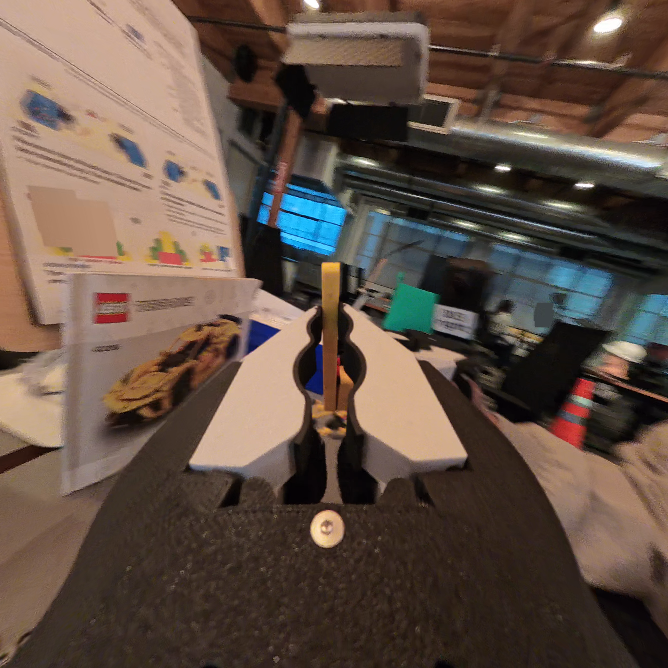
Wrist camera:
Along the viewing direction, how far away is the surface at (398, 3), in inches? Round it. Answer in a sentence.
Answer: By my estimate, the surface at (398, 3) is 107 inches from the camera.
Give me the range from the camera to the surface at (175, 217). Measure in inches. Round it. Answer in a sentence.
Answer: The distance from the camera to the surface at (175, 217) is 14 inches.
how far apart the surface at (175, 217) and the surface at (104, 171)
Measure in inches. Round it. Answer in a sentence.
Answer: The straight-line distance between the surface at (175, 217) and the surface at (104, 171) is 3 inches.
